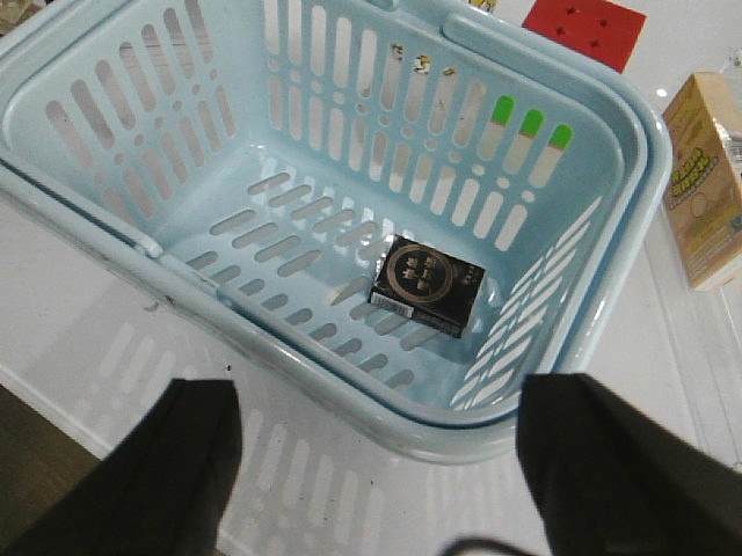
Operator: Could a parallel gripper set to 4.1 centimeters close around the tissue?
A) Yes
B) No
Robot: B)
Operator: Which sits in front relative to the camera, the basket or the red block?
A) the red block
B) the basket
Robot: B)
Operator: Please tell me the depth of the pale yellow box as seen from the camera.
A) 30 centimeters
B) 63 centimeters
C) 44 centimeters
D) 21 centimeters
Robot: C)
